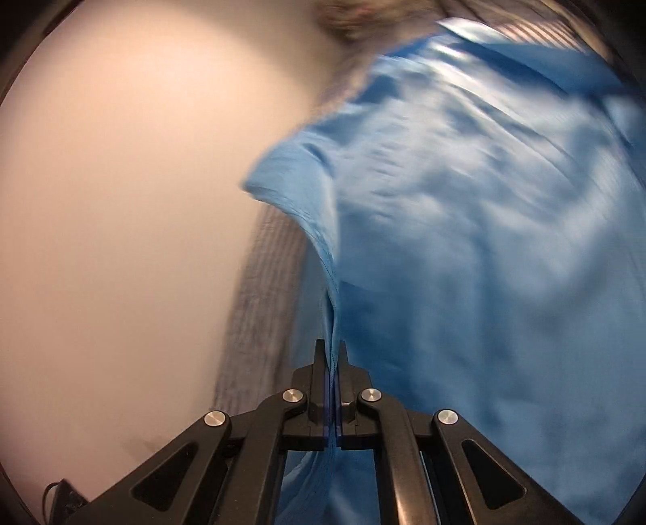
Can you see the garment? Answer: Yep
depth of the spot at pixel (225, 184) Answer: 40.8 cm
